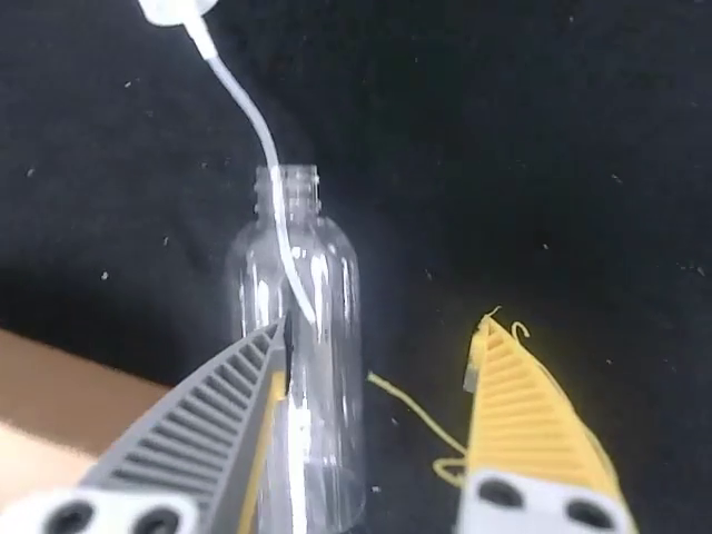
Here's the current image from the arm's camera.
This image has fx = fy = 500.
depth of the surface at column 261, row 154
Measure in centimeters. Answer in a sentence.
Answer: It's about 19 cm away.
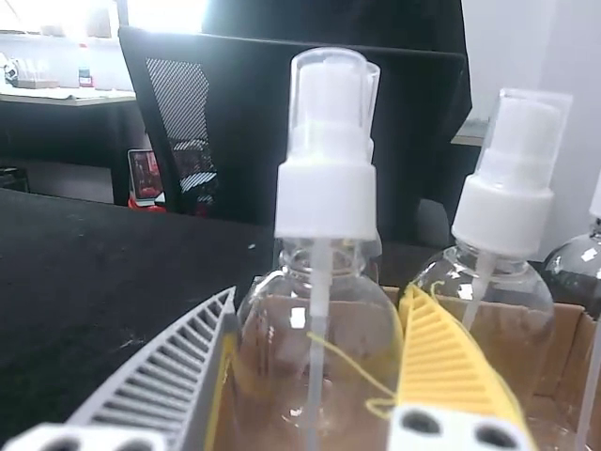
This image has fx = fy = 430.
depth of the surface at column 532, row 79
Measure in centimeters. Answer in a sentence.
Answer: It's about 150 cm away.
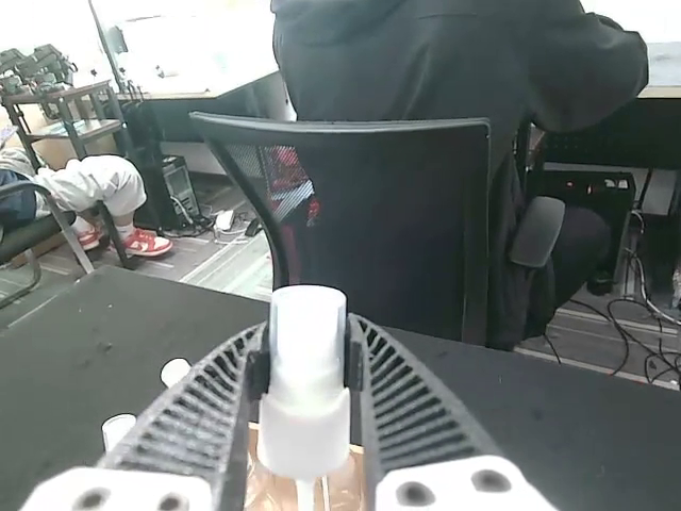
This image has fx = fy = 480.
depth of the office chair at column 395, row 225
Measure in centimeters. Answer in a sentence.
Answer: It's about 67 cm away.
